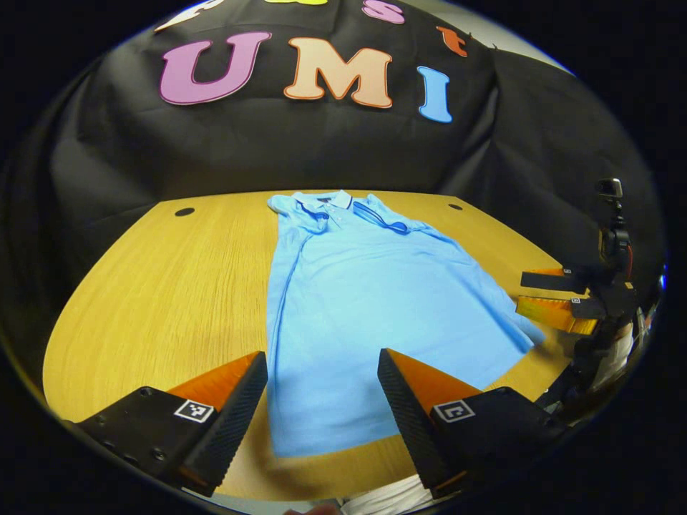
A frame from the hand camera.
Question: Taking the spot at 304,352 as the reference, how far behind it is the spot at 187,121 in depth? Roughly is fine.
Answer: 195 mm

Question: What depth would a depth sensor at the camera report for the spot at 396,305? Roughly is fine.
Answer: 258 mm

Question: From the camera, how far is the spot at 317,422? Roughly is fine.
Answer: 131 mm

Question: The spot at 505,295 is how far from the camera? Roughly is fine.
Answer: 291 mm

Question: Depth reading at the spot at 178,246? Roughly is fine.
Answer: 317 mm

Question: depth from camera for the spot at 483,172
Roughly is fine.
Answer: 753 mm

